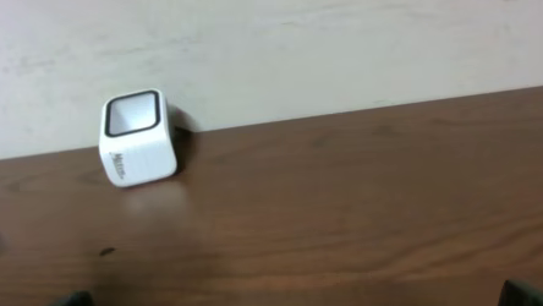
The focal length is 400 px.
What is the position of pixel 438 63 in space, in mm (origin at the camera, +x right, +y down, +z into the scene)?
(238, -128, 562)

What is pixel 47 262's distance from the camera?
0.409 m

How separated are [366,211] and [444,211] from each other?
2.88 inches

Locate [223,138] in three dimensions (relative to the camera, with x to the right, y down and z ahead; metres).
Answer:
(-0.071, -0.020, 0.598)

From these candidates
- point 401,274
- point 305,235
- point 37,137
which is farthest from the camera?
point 37,137

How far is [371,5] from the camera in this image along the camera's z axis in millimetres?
535

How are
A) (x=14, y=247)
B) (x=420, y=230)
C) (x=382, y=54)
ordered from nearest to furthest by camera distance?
1. (x=420, y=230)
2. (x=14, y=247)
3. (x=382, y=54)

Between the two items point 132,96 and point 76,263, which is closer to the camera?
point 76,263

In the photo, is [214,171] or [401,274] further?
[214,171]

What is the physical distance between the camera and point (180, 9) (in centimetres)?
55.8

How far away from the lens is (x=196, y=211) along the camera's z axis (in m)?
0.443

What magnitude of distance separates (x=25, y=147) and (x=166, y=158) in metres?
0.327

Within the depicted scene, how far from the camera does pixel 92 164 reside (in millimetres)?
601

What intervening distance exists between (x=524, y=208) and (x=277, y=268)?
0.230m

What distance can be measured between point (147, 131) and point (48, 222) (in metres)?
0.158

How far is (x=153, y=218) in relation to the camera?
0.444 m

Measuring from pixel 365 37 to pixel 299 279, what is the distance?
367 mm

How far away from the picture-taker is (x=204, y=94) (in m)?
0.612

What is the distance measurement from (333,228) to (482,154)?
0.660 feet

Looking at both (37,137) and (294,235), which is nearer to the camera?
(294,235)

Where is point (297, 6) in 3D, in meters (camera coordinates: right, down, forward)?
(0.036, -0.196, 0.543)

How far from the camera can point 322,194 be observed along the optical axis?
42.8 centimetres

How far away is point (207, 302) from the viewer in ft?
1.051
